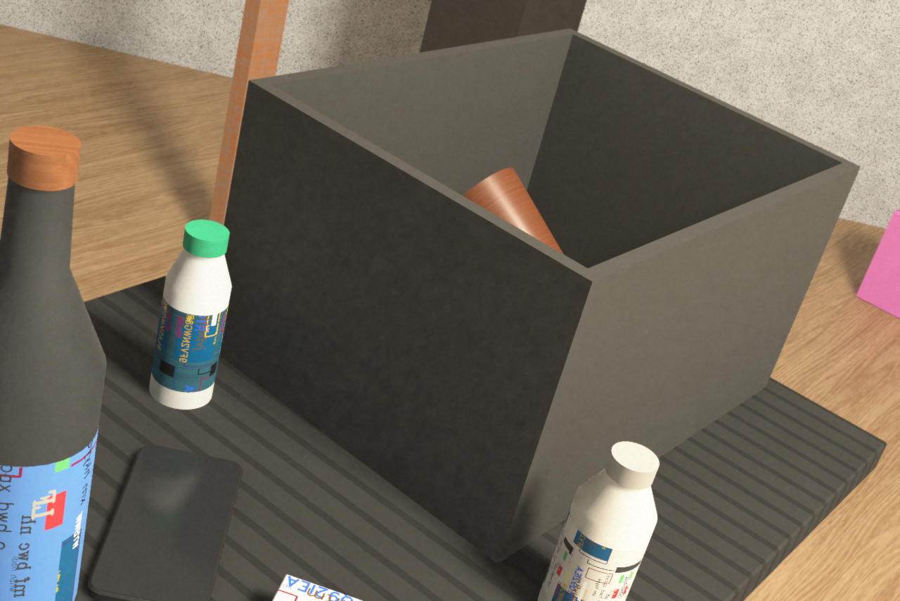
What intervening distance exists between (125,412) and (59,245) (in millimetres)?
346

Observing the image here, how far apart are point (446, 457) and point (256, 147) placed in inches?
10.04

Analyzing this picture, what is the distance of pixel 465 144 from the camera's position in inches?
44.73

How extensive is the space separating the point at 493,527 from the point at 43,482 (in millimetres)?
333

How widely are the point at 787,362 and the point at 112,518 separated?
7.365 feet

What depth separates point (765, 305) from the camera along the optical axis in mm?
1042

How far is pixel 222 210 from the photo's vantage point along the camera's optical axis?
8.537 ft

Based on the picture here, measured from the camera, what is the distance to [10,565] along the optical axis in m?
0.639

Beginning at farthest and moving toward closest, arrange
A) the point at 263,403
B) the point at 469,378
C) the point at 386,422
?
the point at 263,403 → the point at 386,422 → the point at 469,378

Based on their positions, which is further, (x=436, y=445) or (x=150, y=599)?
(x=436, y=445)

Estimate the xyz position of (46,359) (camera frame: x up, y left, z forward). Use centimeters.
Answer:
(-2.7, 18.4, 59.3)

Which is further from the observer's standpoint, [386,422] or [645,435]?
[645,435]

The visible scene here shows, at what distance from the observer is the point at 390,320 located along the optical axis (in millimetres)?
873

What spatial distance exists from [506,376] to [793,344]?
2227 mm

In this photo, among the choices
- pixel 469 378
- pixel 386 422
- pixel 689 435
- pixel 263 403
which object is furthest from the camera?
pixel 689 435

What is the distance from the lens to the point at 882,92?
3.486 meters

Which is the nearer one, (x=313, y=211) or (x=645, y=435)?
(x=313, y=211)

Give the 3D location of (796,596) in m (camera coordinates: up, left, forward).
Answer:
(-0.486, -0.571, 2.136)

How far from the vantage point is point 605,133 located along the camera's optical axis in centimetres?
118.8

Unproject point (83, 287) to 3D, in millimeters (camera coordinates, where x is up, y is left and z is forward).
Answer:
(24, 684, 2425)

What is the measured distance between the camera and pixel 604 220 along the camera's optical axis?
3.979 ft

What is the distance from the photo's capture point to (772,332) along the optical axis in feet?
3.589

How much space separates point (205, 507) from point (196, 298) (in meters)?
0.144
